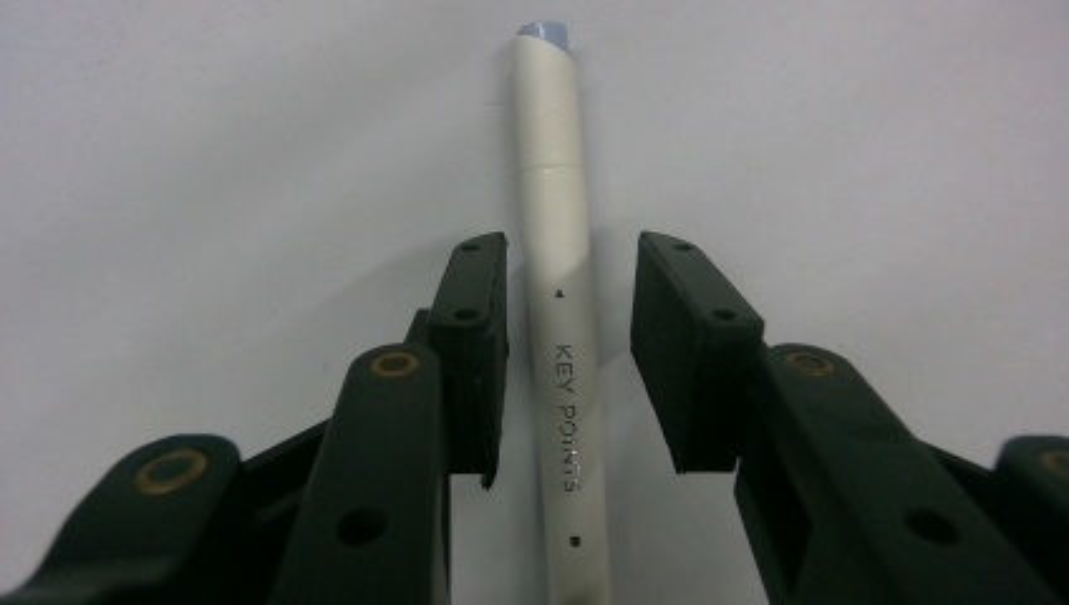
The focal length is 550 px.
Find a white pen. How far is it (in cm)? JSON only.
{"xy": [548, 92], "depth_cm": 10.9}
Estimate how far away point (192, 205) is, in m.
0.125
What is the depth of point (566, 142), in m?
0.111
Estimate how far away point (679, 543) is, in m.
0.123
